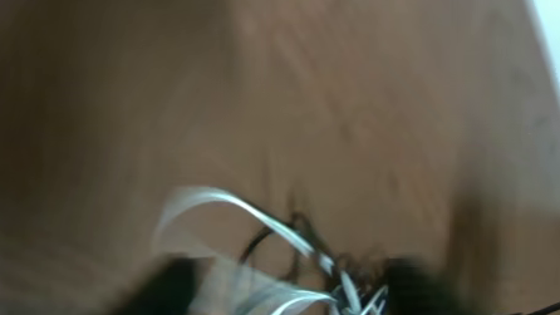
Q1. Let me know whether point (315, 14) is farther from the camera than 40 cm. Write 1 for yes and 0 for no.
A1. 0

Q2. Let me know whether point (16, 313) is farther from the camera than 8.7 cm. Write 1 for yes and 0 for no.
A2. 1

Q3. Let me know whether point (281, 185) is farther from the camera than 50 cm. Write 1 for yes and 0 for no.
A3. 0

Q4. Let me know whether point (467, 264) is farther from the camera than 20 cm. Write 1 for yes and 0 for no.
A4. 1

